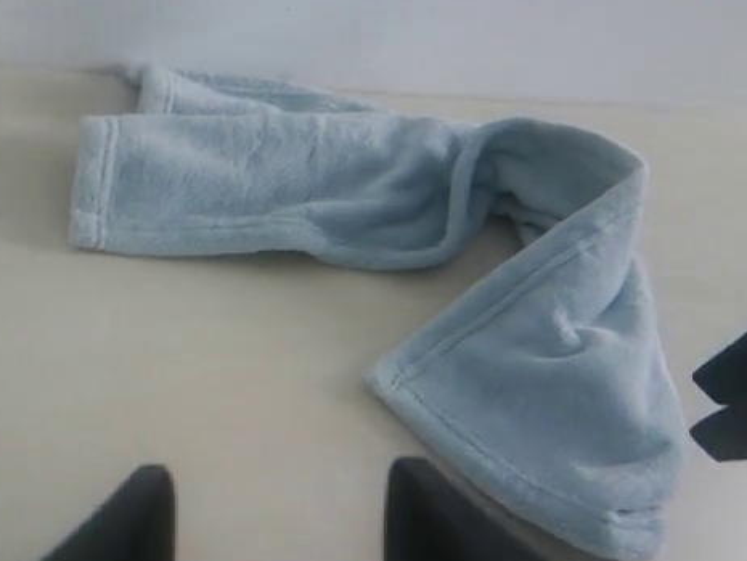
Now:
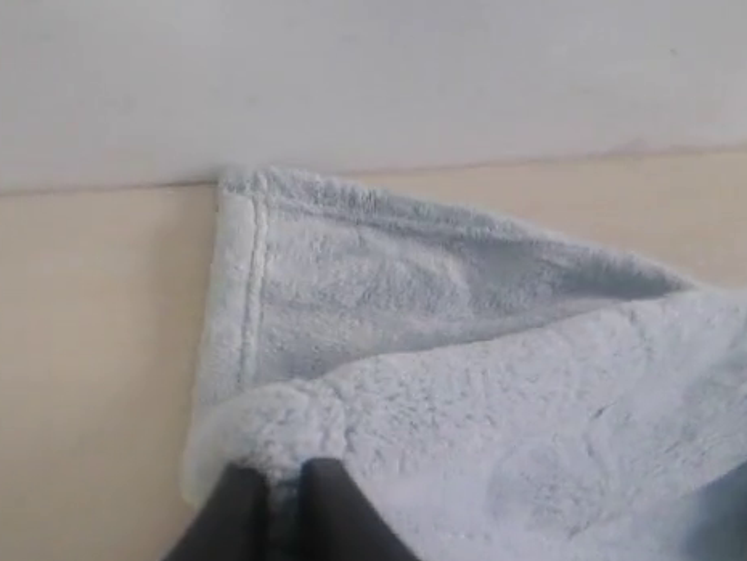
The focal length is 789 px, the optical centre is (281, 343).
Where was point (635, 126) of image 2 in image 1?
[292, 56]
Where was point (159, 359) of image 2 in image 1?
out of view
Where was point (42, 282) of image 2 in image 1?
out of view
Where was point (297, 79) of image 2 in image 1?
out of view
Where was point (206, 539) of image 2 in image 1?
on the gripper
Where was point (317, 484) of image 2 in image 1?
on the gripper
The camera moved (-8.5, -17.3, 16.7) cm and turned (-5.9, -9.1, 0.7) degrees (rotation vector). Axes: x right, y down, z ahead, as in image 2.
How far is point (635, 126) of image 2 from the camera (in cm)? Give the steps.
In image 1: (292, 56)
Lens distortion: small
With the camera's turn undone = (292, 56) rotated by (5.9, 9.1, -0.7) degrees = (418, -46)
Parallax in x = 418 − 635 = -217 px
Pixels from centre = 418 − 281 = 137 px
Depth = (focal length × move right − pixels from centre × move ahead) / parallax = (789 × (-8.5) − 137 × 16.7) / (-217) = (-6706.5 − 2287.9) / (-217) = -8994.4 / (-217) = 41.4 cm
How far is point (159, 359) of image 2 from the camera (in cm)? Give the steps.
In image 1: out of view, so can't triangulate
Depth ≈ 32.1 cm
